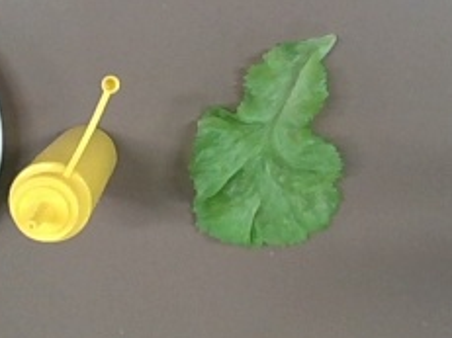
I need the width of the lettuce leaf. Roughly is fine.
about 10 centimeters
real length of the lettuce leaf? Roughly is fine.
about 14 centimeters
What's the depth to the lettuce leaf? Roughly is fine.
about 55 centimeters
